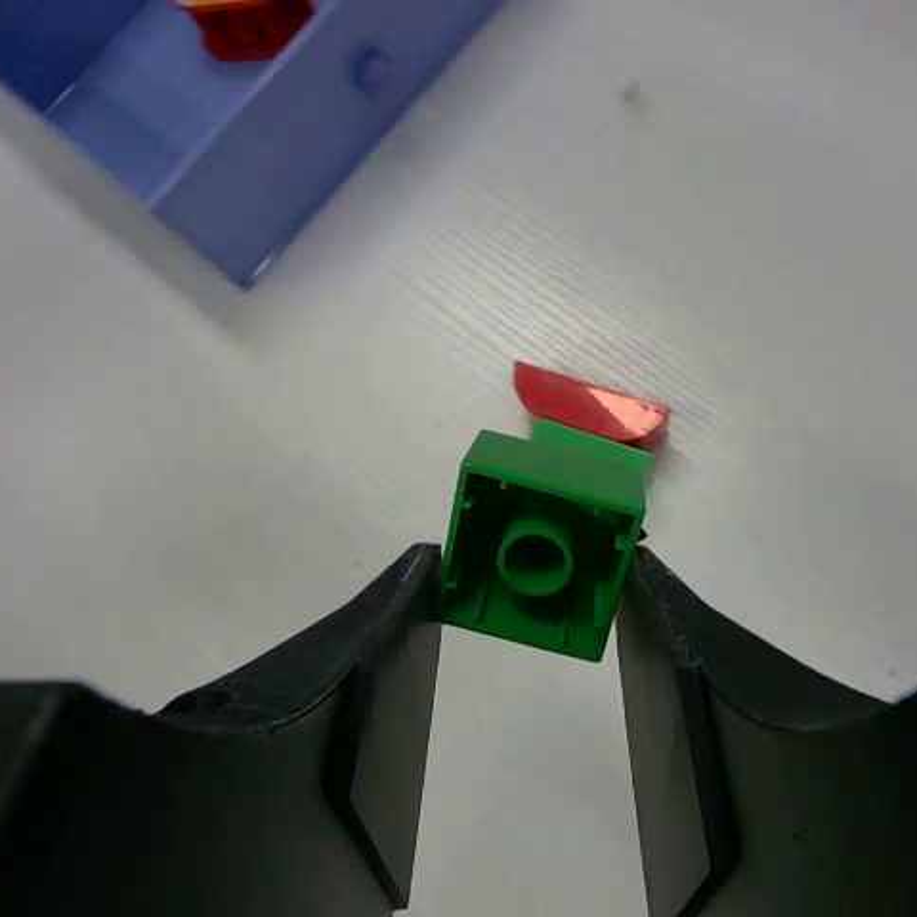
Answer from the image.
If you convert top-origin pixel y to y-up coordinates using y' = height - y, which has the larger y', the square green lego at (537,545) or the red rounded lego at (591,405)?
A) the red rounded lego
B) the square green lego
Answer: A
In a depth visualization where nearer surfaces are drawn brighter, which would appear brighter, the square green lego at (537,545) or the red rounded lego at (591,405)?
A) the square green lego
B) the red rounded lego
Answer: A
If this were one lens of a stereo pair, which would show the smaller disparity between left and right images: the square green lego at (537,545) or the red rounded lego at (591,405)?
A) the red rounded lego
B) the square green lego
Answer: A
